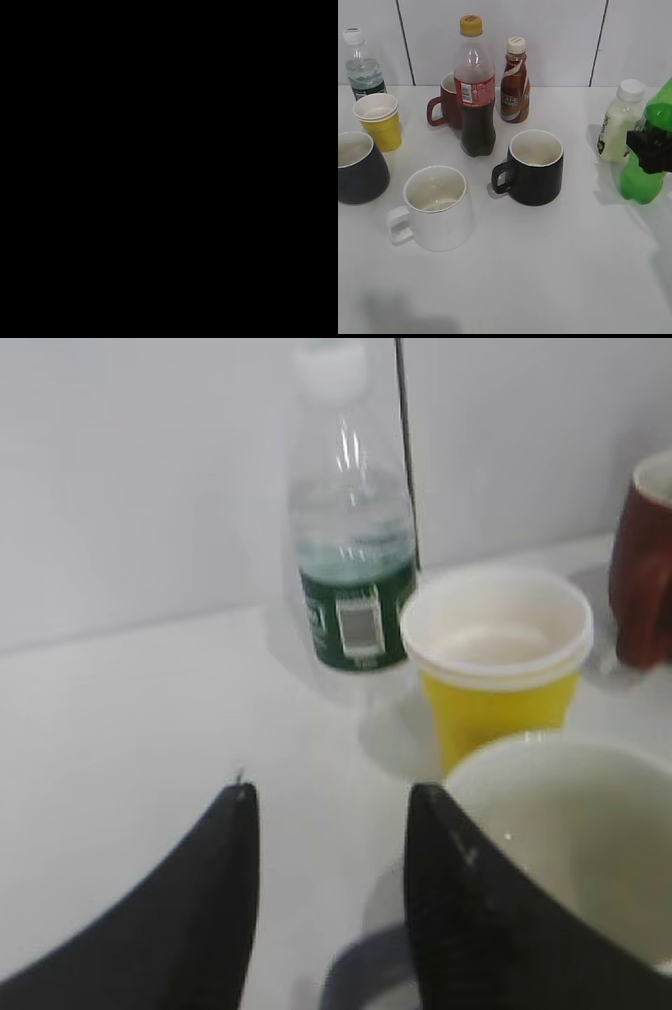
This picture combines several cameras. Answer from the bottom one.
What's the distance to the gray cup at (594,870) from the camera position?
It's roughly 0.230 m from the lens.

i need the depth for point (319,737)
Approximately 0.355 m.

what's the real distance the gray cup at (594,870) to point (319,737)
Just about 0.158 m.

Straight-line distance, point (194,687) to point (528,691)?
Roughly 0.218 m in a straight line.

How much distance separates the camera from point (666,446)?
It's 0.444 m away.

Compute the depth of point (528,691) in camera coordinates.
Looks like 0.252 m.

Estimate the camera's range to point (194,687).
The camera is 0.406 m from point (194,687).

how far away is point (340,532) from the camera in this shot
Around 0.316 m.

